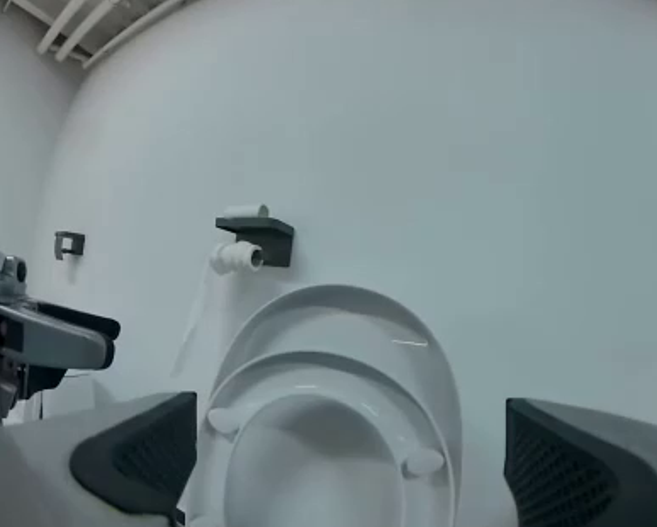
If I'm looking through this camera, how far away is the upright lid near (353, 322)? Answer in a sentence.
The upright lid near (353, 322) sits 35.7 cm from the camera.

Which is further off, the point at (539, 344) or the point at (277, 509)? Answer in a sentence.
Checking the point at (539, 344) against the point at (277, 509), the farther from the camera turns out to be the point at (539, 344).

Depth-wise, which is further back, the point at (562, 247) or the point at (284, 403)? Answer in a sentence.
From the camera's viewpoint, the farther of the point at (562, 247) and the point at (284, 403) is the point at (562, 247).

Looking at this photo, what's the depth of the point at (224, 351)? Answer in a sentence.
The depth of the point at (224, 351) is 63.2 cm.

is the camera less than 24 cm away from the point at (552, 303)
No

